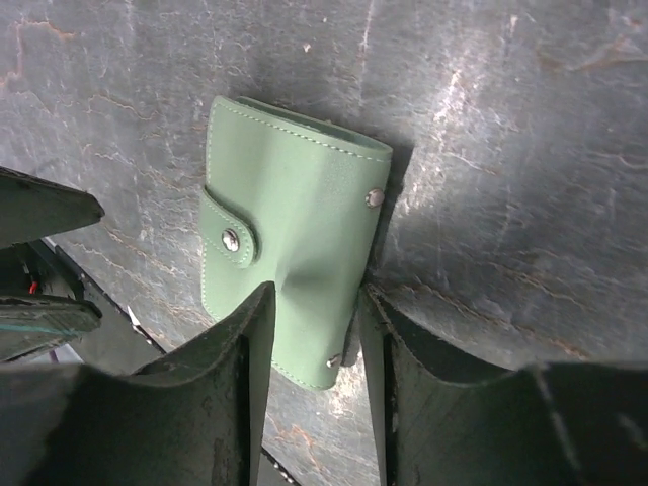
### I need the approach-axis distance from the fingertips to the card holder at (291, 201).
Approximately 17 mm.

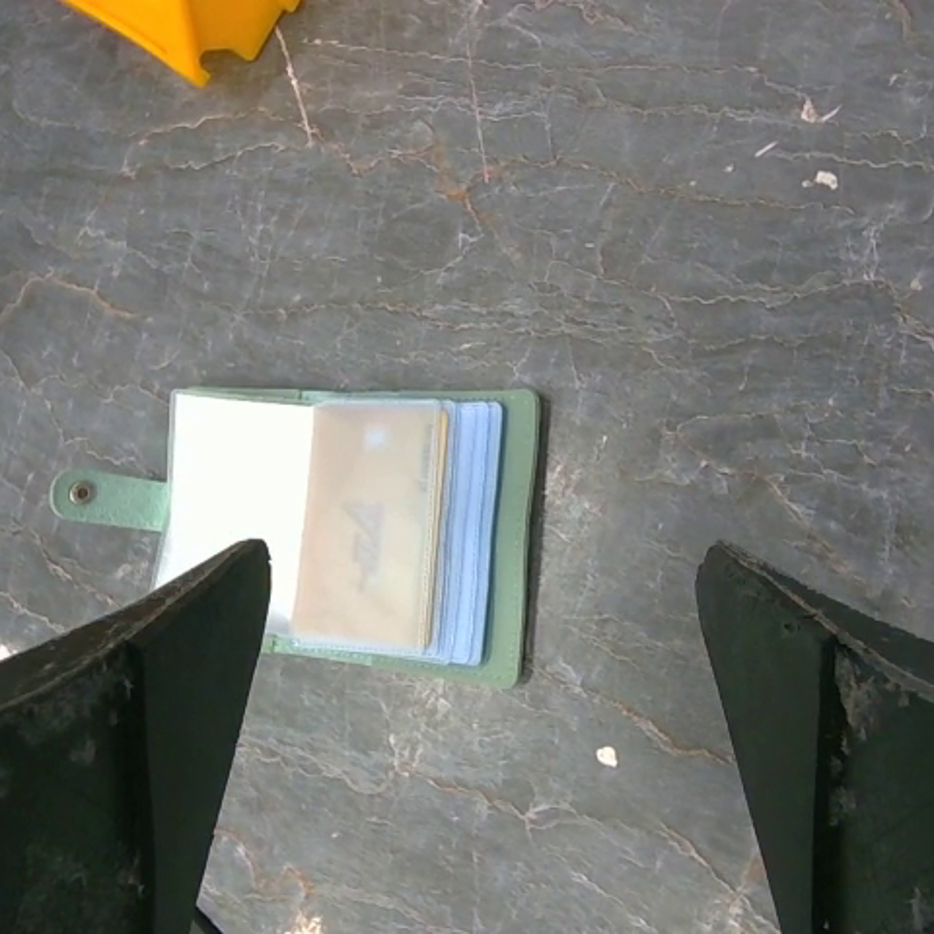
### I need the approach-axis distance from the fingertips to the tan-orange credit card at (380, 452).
Approximately 101 mm.

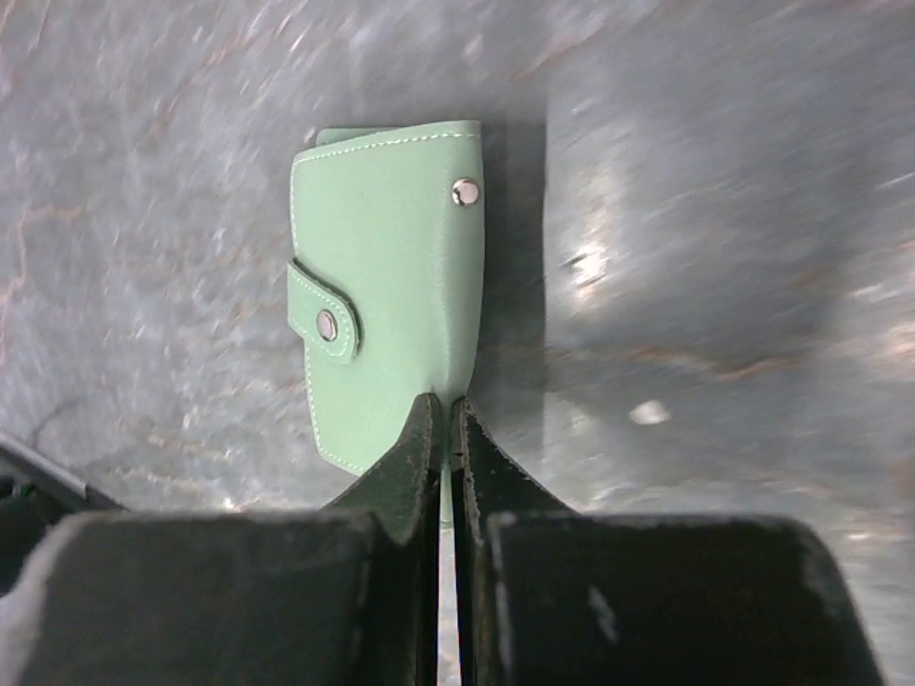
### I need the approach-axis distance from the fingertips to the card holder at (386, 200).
Approximately 46 mm.

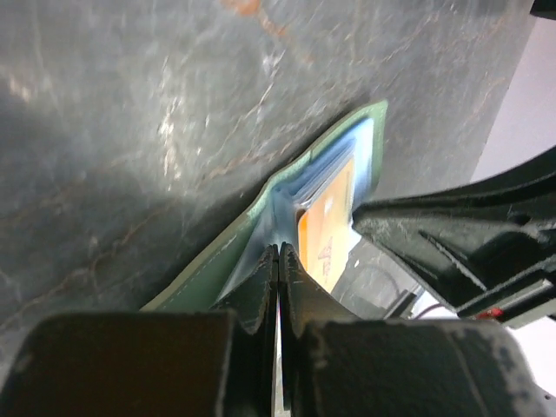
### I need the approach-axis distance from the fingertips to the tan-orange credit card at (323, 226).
Approximately 19 mm.

